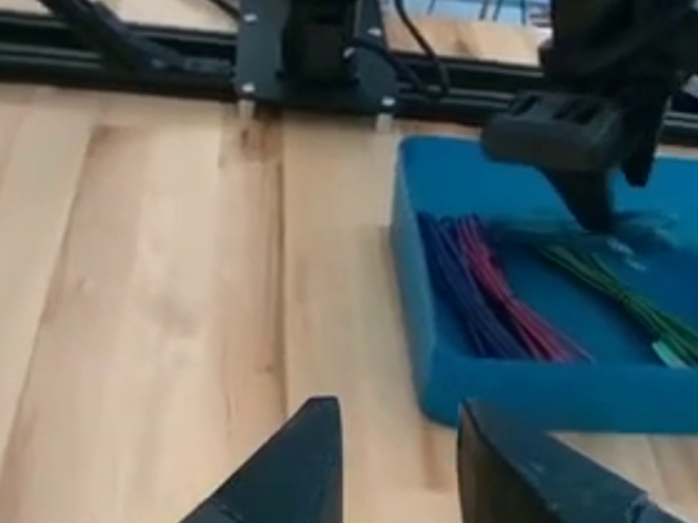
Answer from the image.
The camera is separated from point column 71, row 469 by 0.39 metres.
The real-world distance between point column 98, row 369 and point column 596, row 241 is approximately 0.35 metres.
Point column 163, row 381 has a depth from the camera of 0.44 metres.
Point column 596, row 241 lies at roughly 0.58 metres from the camera.
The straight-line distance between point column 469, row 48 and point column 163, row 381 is 0.45 metres.
